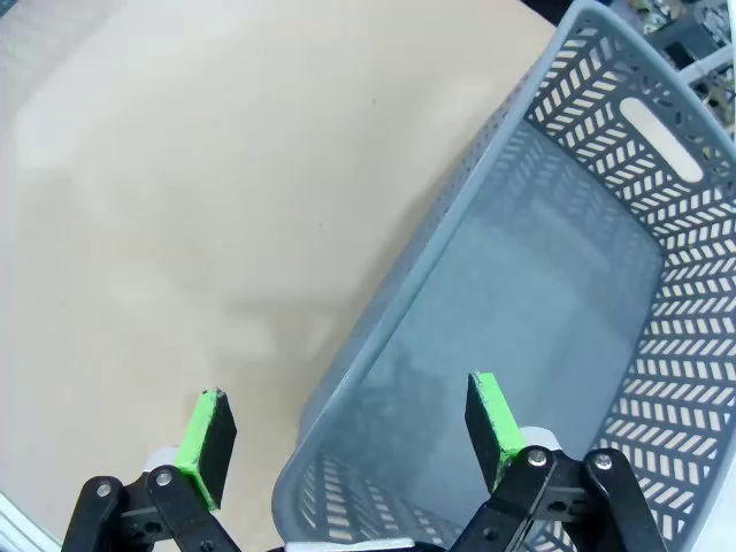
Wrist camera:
distance from camera to the spot at [399, 412] (cm) ... 24.7
nearer to lens (the spot at [353, 527] / the spot at [592, 119]) ... spot at [353, 527]
the spot at [321, 144] distance from viewpoint (cm) ... 26.0
distance from camera to the spot at [554, 159] (cm) ... 29.0
camera depth of the spot at [608, 188] (cm) ... 29.3
depth to the spot at [147, 408] (cm) ... 22.1
line length the spot at [608, 188] to the spot at [353, 527] (cm) ... 30.3
